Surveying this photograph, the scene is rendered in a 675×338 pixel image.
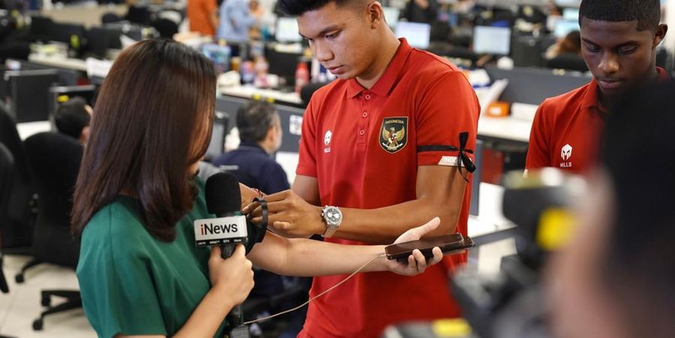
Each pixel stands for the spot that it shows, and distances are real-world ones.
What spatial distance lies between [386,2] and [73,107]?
11.7 m

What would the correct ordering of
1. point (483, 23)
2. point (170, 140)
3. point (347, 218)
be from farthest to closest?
point (483, 23) → point (347, 218) → point (170, 140)

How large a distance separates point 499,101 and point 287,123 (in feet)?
7.19

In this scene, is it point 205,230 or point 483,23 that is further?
point 483,23

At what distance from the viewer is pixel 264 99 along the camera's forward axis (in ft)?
16.3

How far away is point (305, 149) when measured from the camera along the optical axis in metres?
2.12

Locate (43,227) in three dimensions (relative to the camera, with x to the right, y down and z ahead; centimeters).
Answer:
(-163, 32, 462)

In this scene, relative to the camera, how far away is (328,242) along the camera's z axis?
191 centimetres

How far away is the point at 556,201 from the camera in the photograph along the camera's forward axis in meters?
0.48

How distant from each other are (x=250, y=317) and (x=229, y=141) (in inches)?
64.4

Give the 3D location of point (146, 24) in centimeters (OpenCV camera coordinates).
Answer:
(-342, -259, 1488)

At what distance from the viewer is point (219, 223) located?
1.51 m

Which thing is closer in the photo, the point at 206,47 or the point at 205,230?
the point at 205,230

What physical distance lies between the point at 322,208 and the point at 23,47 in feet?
27.8

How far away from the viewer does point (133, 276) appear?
1.40 meters

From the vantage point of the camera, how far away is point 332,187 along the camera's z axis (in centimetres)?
200

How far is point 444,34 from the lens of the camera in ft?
40.6

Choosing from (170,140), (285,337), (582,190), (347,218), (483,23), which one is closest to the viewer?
(582,190)

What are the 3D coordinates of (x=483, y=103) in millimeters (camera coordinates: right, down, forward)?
(1151, -518, 6551)

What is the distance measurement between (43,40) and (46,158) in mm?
7042

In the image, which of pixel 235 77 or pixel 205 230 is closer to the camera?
pixel 205 230

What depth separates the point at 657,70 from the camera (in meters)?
1.76

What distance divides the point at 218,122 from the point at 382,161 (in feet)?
10.8
